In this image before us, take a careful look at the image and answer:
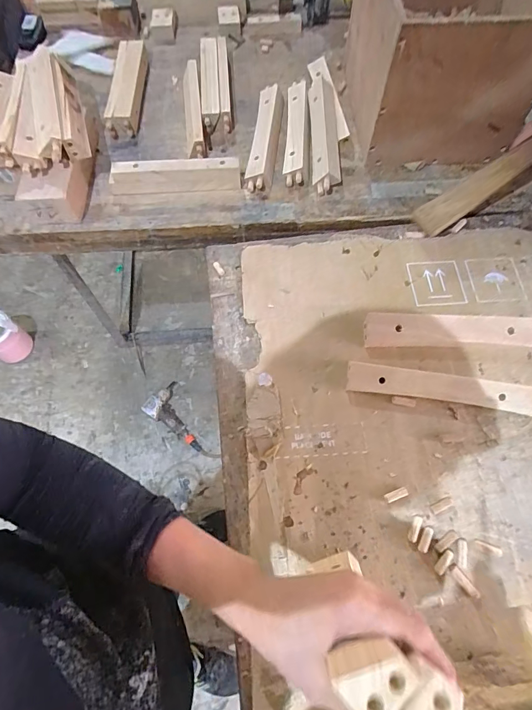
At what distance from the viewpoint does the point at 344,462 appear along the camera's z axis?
529 mm

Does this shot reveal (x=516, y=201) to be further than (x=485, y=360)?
Yes

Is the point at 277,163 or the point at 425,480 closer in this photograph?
the point at 425,480

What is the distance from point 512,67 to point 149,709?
0.896m

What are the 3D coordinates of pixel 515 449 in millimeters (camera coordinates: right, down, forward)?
(328, 124, 538)

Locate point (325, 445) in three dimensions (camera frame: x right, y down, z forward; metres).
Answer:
(0.078, 0.119, 0.538)

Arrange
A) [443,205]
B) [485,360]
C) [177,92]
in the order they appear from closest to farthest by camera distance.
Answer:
[485,360]
[443,205]
[177,92]

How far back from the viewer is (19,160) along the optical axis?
668 millimetres

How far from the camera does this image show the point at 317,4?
2.934 ft

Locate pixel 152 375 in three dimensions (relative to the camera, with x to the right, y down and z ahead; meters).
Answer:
(-0.387, 0.071, 1.397)

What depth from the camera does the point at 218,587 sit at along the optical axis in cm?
30.2

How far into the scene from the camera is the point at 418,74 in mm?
612

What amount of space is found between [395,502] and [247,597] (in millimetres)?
272

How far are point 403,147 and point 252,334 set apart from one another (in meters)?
0.447

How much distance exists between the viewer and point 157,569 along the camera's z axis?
303mm

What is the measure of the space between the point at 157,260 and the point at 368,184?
101.4 cm

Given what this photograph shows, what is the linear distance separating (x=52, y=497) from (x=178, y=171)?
576 millimetres

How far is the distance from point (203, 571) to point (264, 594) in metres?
0.048

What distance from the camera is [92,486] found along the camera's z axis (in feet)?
1.036

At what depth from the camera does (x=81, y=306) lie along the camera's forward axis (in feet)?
4.980

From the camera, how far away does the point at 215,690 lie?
1.022 meters

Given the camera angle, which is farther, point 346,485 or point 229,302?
point 229,302

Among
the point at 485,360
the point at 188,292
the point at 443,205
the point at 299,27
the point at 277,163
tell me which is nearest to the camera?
the point at 485,360
